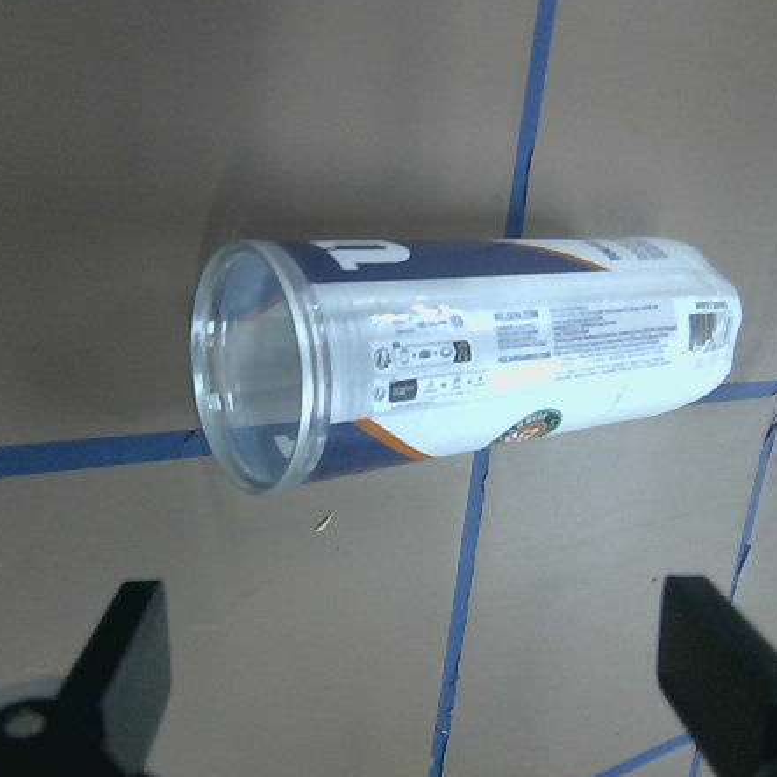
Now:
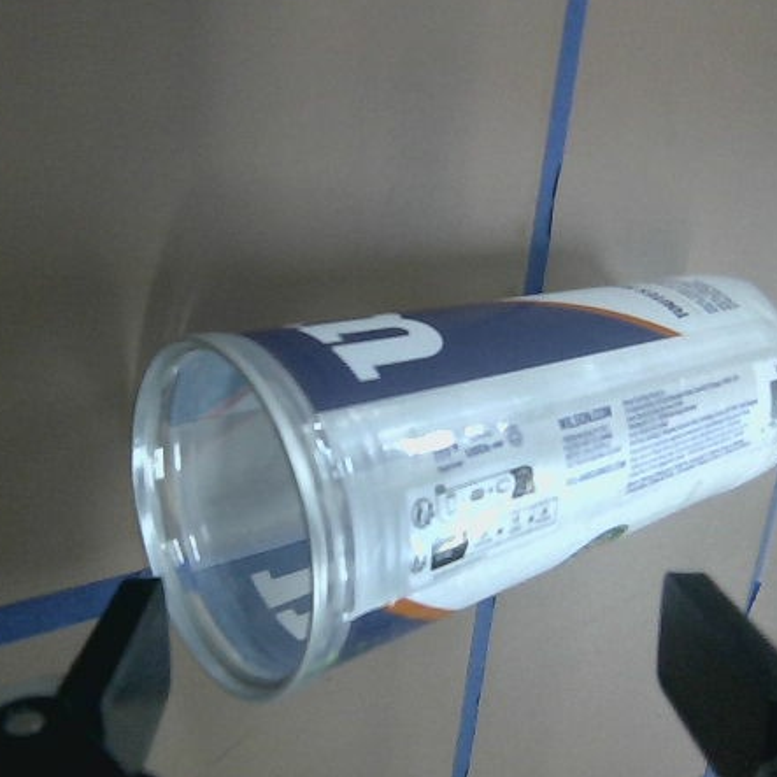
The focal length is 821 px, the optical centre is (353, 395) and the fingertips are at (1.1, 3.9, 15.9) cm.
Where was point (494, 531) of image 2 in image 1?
[438, 384]
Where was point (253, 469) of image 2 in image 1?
[278, 347]
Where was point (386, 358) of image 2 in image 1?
[365, 259]
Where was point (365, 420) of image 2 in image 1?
[344, 293]
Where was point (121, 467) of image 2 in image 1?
[184, 344]
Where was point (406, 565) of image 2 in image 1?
[369, 394]
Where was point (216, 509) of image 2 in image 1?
[248, 372]
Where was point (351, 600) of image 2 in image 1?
[327, 416]
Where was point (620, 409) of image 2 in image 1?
[546, 314]
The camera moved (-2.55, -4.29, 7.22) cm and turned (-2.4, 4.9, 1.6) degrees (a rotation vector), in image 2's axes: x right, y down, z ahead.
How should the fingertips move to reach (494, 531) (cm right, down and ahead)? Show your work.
In image 1: (438, 384)
Lens distortion: small
Without the rotation = (438, 384) rotated by (2.4, -4.9, -1.6) degrees = (367, 348)
Shift in y = 348 - 531 = -183 px
Pixels from centre = 348 - 395 = -47 px
Depth = (focal length * move down - pixels from centre * move ahead) / shift = (821 * (-4.29) - (-47) * 7.22) / (-183) = (-3522.09 - (-339.34)) / (-183) = -3182.75 / (-183) = 17.4 cm
Right of the camera = (x - centre x) * depth / focal length = (494 - 353) * 17.4 / 821 = 3.0 cm
Down from the camera = (y - centre y) * depth / focal length = (531 - 395) * 17.4 / 821 = 2.9 cm
From the fingertips = (right, down, depth) - fingertips = (3.0, 2.9, 17.4) - (1.1, 3.9, 15.9) = (1.9, -1.0, 1.5) cm
Is that point where the fingertips would close? no
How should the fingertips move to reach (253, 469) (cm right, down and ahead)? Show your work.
In image 1: (278, 347)
Lens distortion: small
Without the rotation = (278, 347) rotated by (2.4, -4.9, -1.6) degrees = (204, 315)
Shift in y = 315 - 469 = -154 px
Pixels from centre = 315 - 395 = -80 px
Depth = (focal length * move down - pixels from centre * move ahead) / shift = (821 * (-4.29) - (-80) * 7.22) / (-154) = (-3522.09 - (-577.6)) / (-154) = -2944.49 / (-154) = 19.1 cm
Right of the camera = (x - centre x) * depth / focal length = (253 - 353) * 19.1 / 821 = -2.3 cm
Down from the camera = (y - centre y) * depth / focal length = (469 - 395) * 19.1 / 821 = 1.7 cm
From the fingertips = (right, down, depth) - fingertips = (-2.3, 1.7, 19.1) - (1.1, 3.9, 15.9) = (-3.4, -2.2, 3.2) cm
Is that point where the fingertips would close? no
